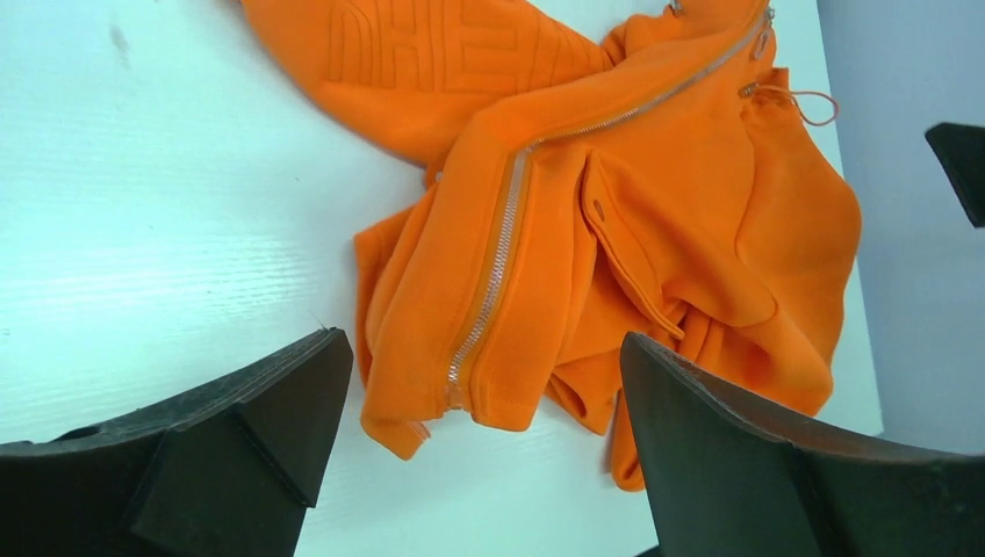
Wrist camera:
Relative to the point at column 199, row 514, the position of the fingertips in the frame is higher.
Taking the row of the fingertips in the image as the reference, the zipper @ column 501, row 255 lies above it.
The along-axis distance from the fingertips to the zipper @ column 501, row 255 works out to 107 millimeters.
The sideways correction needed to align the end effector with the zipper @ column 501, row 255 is 4 millimeters to the right.
